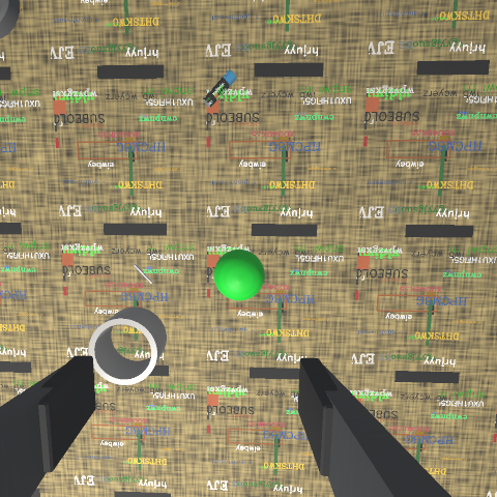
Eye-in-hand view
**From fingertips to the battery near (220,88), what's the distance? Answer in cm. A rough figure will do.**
36

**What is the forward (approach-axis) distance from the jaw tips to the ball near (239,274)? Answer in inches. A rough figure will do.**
9

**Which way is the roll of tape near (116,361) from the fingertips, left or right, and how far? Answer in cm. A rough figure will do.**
left: 15

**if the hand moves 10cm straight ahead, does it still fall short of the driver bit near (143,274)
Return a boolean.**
True

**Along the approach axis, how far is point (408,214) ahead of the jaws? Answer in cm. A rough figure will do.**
29

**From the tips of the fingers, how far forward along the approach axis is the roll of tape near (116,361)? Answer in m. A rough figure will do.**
0.28

